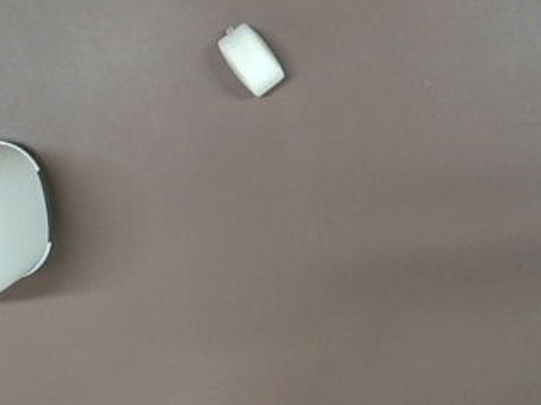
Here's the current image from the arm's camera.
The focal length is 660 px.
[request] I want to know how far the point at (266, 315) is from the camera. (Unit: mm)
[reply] 660 mm.
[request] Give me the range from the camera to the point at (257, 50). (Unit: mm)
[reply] 585 mm.
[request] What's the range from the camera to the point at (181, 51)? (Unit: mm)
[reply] 622 mm.
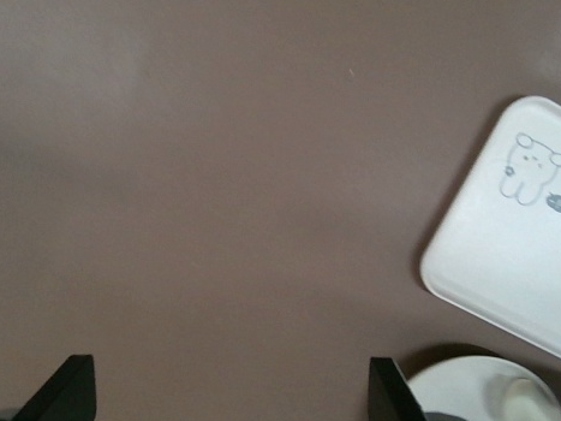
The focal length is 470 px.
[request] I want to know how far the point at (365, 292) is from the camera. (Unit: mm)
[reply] 482 mm.
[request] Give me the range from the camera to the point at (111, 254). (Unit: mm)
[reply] 455 mm.
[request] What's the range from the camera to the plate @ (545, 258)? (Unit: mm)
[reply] 488 mm.
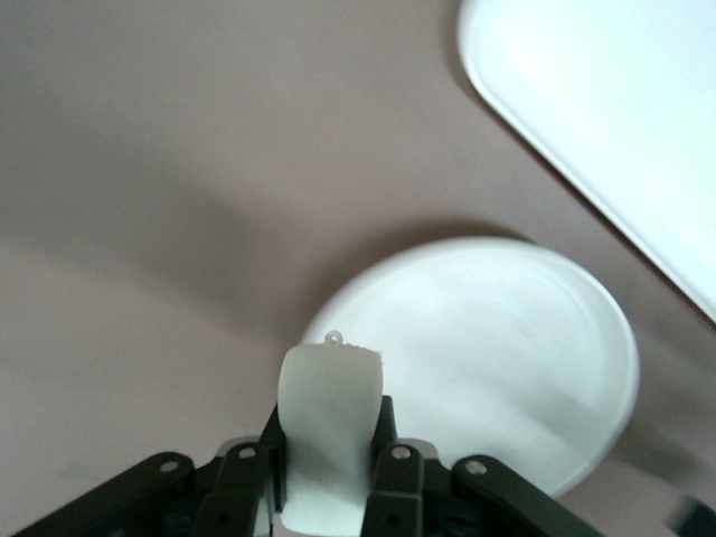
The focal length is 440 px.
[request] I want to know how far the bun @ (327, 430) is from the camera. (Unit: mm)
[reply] 127 mm.
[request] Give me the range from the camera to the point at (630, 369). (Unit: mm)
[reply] 267 mm.
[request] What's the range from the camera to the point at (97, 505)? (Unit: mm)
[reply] 95 mm.
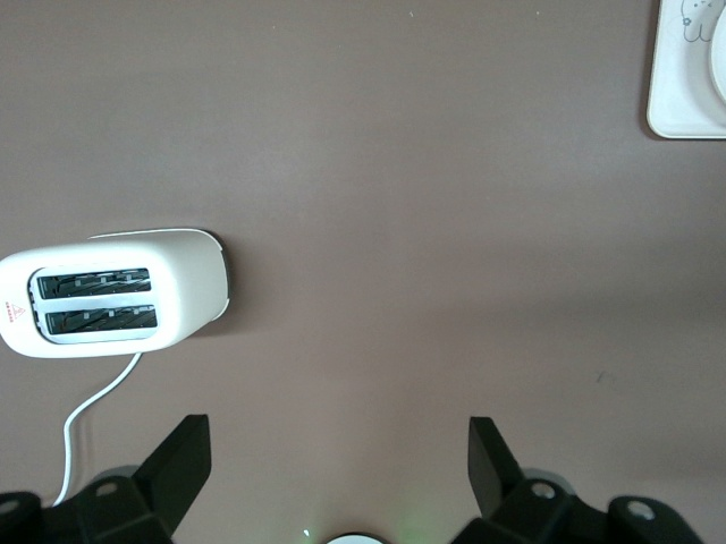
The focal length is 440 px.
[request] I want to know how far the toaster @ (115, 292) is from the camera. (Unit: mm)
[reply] 491 mm.
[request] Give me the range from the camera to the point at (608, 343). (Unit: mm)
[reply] 638 mm.
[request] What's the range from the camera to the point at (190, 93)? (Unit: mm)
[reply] 595 mm.
